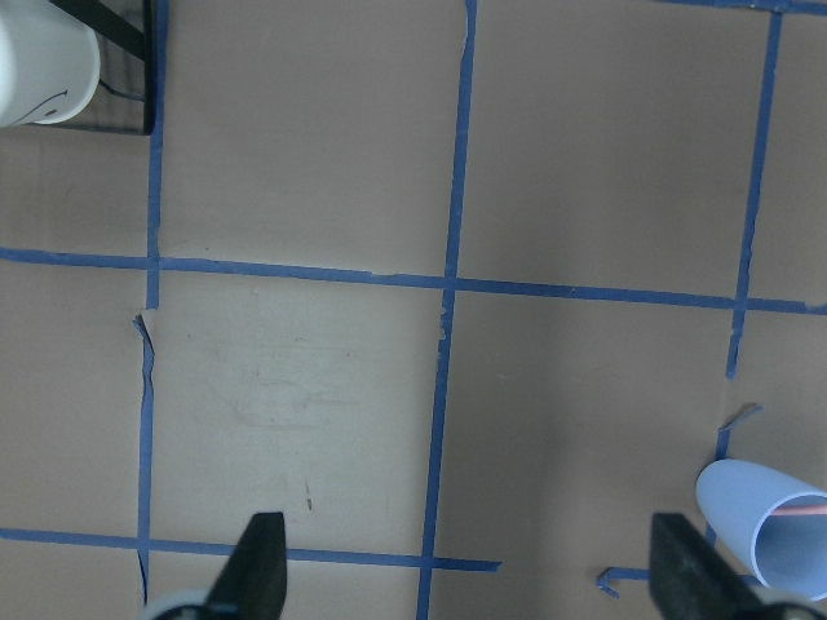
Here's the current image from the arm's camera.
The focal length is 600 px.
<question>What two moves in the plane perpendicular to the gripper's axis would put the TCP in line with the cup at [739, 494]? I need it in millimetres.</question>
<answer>right 228 millimetres; down 108 millimetres</answer>
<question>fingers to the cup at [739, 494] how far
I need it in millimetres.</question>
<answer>374 millimetres</answer>
